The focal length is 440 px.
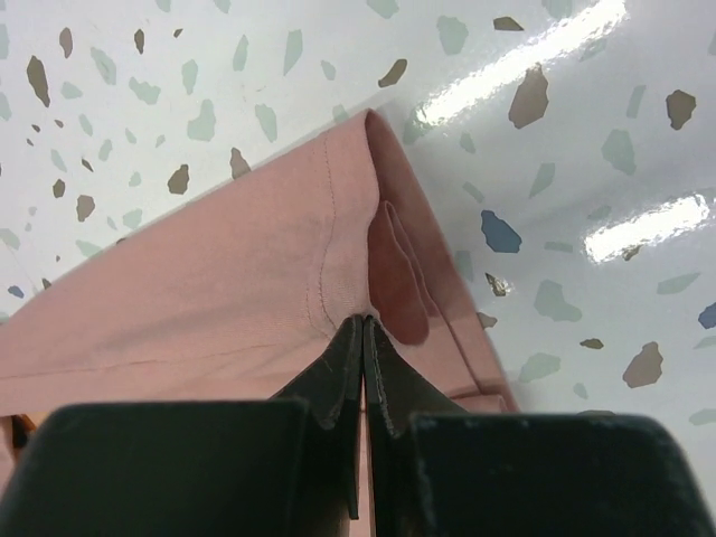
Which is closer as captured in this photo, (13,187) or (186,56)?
(186,56)

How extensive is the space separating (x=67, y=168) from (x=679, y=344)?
0.324 m

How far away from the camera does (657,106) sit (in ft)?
0.495

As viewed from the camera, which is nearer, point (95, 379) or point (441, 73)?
point (441, 73)

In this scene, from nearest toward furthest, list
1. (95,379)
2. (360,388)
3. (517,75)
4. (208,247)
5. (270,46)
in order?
(360,388), (517,75), (270,46), (208,247), (95,379)

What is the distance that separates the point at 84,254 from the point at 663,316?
0.315 meters

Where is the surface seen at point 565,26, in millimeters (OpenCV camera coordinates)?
(69, -87, 152)

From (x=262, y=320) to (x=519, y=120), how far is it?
14.0 centimetres

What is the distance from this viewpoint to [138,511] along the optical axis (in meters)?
0.029

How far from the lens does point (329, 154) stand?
18.7 centimetres

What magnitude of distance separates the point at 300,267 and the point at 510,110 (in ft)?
0.347

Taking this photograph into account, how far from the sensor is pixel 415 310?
0.621 feet

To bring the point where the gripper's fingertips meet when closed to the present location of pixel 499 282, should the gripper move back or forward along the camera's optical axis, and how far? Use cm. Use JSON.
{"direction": "forward", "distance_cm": 4.2}

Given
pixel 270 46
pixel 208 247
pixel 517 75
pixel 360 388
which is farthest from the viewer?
pixel 208 247

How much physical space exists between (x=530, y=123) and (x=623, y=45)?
3.7 centimetres

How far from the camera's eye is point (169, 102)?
21.6cm

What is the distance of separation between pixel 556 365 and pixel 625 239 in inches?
2.44

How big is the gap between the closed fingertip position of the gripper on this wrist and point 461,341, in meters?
0.071

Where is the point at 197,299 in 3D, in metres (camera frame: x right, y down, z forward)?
(-0.086, 0.012, 0.223)

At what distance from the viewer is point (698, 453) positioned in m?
0.187

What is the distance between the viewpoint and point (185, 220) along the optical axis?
231mm

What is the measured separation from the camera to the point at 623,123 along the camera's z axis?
0.511 ft

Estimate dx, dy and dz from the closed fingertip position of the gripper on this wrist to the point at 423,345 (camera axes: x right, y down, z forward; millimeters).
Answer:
(28, 15, 56)

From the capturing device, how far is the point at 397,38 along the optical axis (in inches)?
6.75

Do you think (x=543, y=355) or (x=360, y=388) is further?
(x=543, y=355)

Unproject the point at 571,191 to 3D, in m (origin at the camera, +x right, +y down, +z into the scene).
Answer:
(0.079, -0.032, 0.169)

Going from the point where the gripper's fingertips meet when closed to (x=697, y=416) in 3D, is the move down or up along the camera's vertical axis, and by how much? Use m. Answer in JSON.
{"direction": "down", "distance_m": 0.041}
